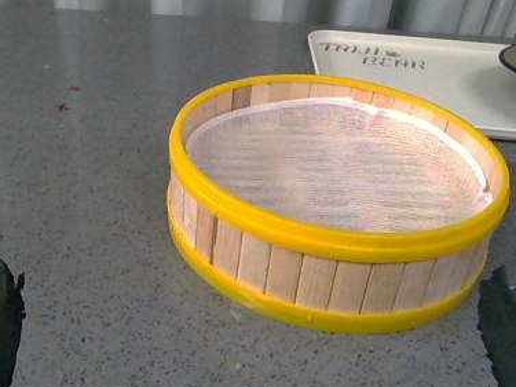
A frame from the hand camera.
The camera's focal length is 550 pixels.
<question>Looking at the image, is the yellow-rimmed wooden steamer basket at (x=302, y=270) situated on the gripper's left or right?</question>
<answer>right</answer>
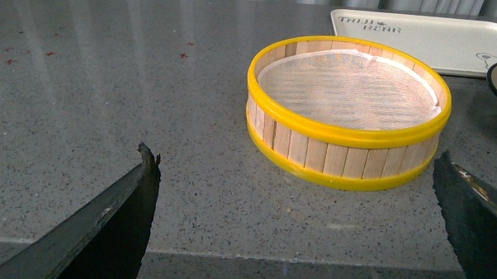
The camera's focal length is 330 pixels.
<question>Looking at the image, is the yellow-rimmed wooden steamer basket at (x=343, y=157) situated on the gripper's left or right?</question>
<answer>right</answer>
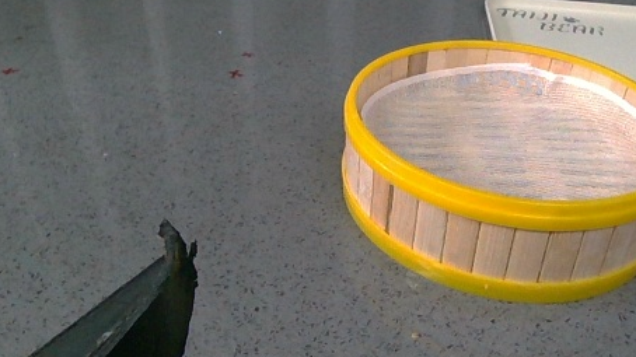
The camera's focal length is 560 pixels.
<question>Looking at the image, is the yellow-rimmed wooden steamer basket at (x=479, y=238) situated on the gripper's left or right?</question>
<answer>right</answer>
